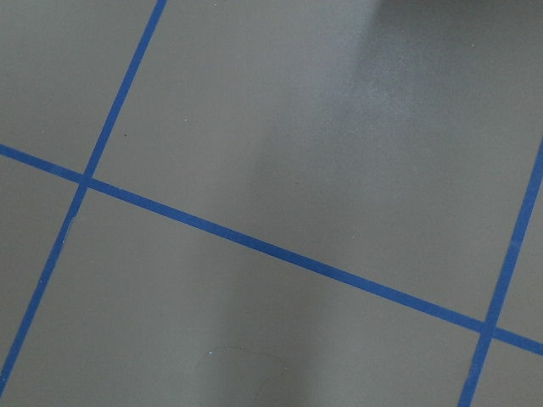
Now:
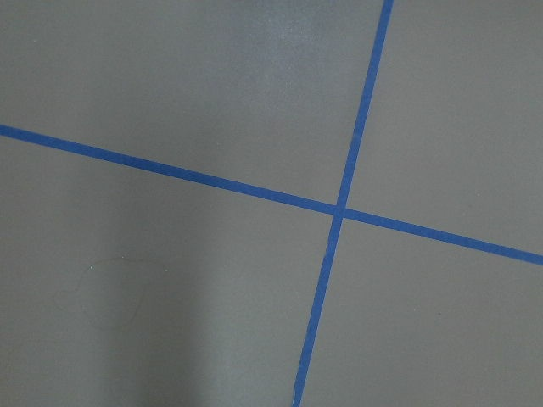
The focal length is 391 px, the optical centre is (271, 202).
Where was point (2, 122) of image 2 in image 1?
[142, 193]
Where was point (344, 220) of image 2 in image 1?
[493, 340]
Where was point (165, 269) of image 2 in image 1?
[281, 366]
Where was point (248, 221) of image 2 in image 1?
[378, 327]
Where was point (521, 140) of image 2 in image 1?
out of view
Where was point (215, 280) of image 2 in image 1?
[335, 388]
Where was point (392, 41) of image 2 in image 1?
out of view
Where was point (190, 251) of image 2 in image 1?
[310, 351]
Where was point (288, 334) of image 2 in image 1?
out of view
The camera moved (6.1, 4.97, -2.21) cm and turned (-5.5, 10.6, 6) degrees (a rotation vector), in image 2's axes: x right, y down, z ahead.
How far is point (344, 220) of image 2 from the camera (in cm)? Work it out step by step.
Match in image 1: (493, 340)
Lens distortion: small
Corrected for the turn = (493, 340) rotated by (5.5, -10.6, -6) degrees = (411, 272)
Disparity in x = 411 - 344 = 67 px
Pixels from centre = 411 - 271 = 140 px
Depth = (focal length * move right - pixels from centre * move ahead) / disparity = (391 * 6.1 - 140 * (-2.21)) / 67 = (2385.1 - (-309.4)) / 67 = 2694.5 / 67 = 40.2 cm
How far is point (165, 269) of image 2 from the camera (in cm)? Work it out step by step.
Match in image 1: (281, 366)
Lens distortion: small
Corrected for the turn = (281, 366) rotated by (5.5, -10.6, -6) degrees = (224, 326)
Disparity in x = 224 - 165 = 59 px
Pixels from centre = 224 - 271 = -47 px
Depth = (focal length * move right - pixels from centre * move ahead) / disparity = (391 * 6.1 - (-47) * (-2.21)) / 59 = (2385.1 - 103.87) / 59 = 2281.23 / 59 = 38.7 cm
